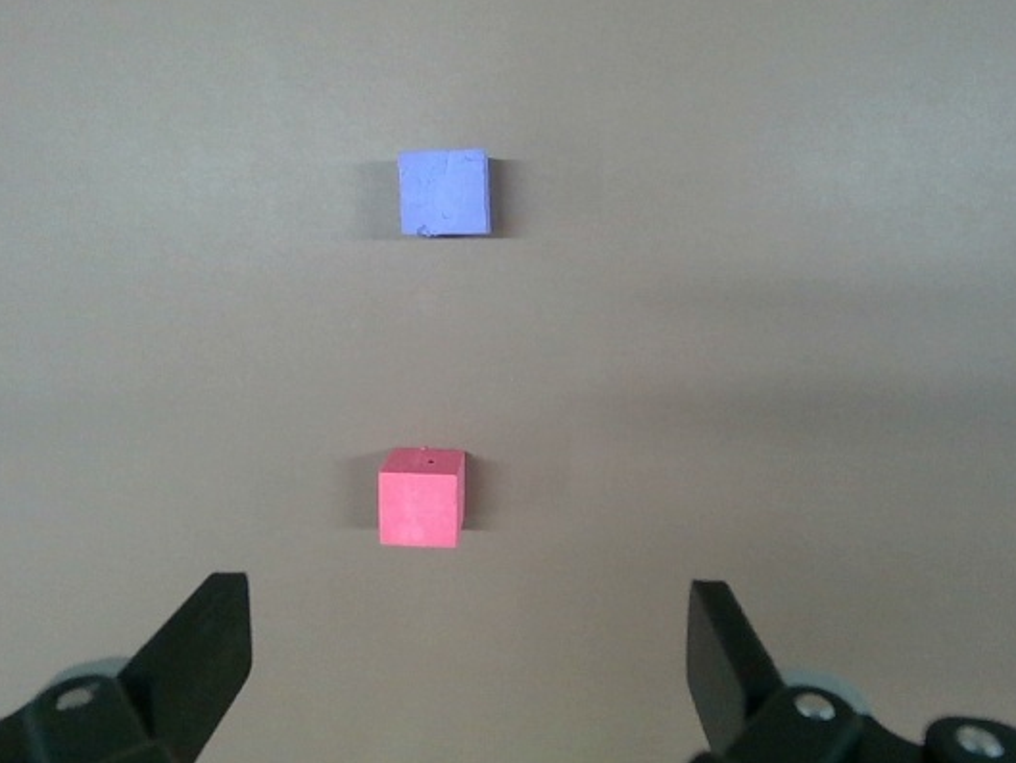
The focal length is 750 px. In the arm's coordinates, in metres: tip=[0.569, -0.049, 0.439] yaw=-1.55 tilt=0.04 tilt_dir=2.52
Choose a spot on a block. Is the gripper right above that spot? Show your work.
Block: pixel (419, 477)
Where the gripper would land: (516, 353)
Offset right in the image ~ -0.074 m
Offset up in the image ~ -0.085 m
Image right, in the arm's axes = (cos(yaw), sin(yaw)) = (cos(-1.55), sin(-1.55)) = (0.021, -1.000)
Image up, in the arm's axes = (-sin(yaw), cos(yaw)) = (1.000, 0.021)
Move = offset right * image right + offset up * image up = -0.074 * (0.021, -1.000) + (-0.085) * (1.000, 0.021) = (-0.087, 0.072) m
Goal = tip + move = (0.569, -0.049) + (-0.087, 0.072) = (0.482, 0.023) m
Distance to move = sqrt((-0.087)**2 + 0.072**2) = 0.113 m
Lined up (within 0.02 m)? 0.113 >= 0.02, so no
